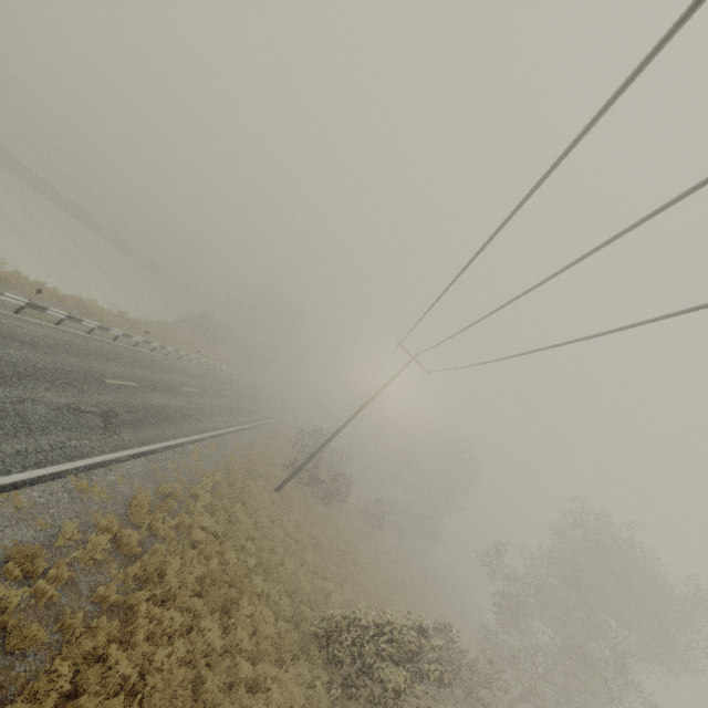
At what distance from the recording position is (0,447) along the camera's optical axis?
27.3ft

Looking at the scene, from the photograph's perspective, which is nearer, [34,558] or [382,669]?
[34,558]

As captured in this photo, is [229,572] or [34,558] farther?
[229,572]

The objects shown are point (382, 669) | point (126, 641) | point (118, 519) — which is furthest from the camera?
point (382, 669)

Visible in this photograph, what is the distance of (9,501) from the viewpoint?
25.1 feet

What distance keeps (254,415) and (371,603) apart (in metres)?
19.2

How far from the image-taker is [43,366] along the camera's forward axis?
12195 millimetres

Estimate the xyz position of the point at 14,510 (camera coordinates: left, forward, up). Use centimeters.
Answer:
(723, 755, -334)

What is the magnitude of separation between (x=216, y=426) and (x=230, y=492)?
247 inches

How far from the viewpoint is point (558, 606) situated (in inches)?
848

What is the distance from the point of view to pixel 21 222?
2667cm

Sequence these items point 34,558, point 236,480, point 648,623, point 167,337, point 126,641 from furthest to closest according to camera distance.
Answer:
point 167,337 → point 648,623 → point 236,480 → point 126,641 → point 34,558

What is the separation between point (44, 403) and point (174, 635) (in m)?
7.69

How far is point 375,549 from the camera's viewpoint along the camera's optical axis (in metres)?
28.6

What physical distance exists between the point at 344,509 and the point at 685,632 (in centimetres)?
2270

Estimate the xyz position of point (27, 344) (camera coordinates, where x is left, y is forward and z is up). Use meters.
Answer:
(11.56, 12.52, 0.33)

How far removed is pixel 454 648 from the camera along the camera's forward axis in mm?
16219

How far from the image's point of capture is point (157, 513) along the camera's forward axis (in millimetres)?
10555

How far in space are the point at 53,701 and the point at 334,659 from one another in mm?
8692

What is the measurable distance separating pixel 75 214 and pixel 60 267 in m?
26.2

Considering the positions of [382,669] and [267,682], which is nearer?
[267,682]

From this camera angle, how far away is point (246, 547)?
13406 millimetres
